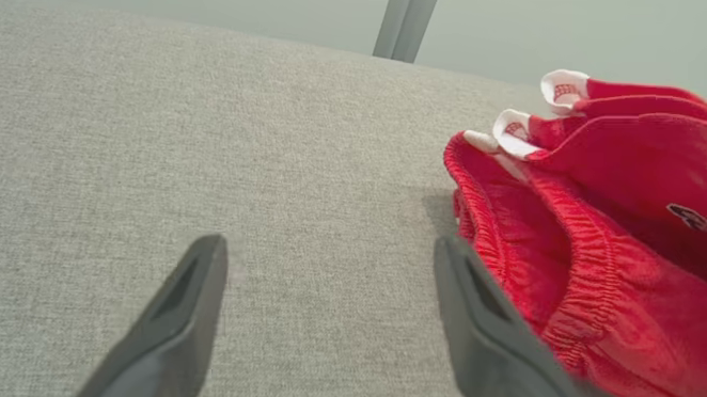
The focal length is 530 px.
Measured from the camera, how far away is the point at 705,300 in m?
0.198

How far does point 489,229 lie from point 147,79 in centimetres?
21.7

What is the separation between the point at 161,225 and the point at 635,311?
190 mm

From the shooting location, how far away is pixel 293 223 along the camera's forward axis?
24.2 cm

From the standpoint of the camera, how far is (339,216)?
255 millimetres

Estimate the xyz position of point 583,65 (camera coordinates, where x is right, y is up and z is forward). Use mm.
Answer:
(380, 220, 891)

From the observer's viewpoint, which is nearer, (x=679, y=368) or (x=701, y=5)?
(x=679, y=368)

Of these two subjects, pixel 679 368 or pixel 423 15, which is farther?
pixel 423 15

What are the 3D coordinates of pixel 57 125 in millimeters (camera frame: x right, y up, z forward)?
(-147, 37, 250)

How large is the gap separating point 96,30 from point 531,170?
303 mm

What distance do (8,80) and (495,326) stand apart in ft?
0.969

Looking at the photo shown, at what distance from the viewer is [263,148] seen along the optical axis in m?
0.282

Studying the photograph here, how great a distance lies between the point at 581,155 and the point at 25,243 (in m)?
0.225

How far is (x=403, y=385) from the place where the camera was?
194mm

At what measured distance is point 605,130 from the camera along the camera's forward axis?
0.689 ft

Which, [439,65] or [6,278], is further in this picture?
[439,65]

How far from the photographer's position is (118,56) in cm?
32.6

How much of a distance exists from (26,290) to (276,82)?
8.63 inches

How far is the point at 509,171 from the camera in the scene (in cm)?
24.3

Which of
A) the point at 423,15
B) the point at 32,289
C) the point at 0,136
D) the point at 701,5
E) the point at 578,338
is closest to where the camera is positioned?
the point at 32,289

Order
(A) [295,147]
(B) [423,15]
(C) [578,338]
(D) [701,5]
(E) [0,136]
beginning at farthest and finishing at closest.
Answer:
(D) [701,5] > (B) [423,15] > (A) [295,147] > (E) [0,136] > (C) [578,338]

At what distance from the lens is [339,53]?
1.493ft

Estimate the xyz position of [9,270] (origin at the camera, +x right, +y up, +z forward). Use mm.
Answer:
(-126, -26, 180)
